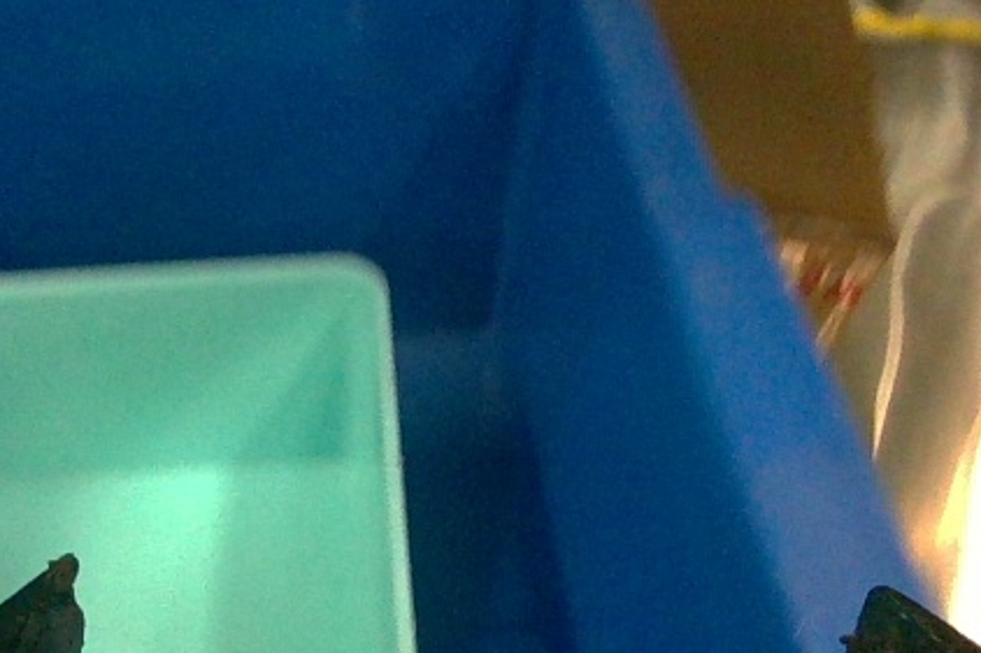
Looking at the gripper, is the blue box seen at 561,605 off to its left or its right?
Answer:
Confirmed: right.
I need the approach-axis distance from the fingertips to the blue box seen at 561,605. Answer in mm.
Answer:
142mm from the fingertips.
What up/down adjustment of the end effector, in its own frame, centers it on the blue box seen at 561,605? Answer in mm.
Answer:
Offset is 134mm down.
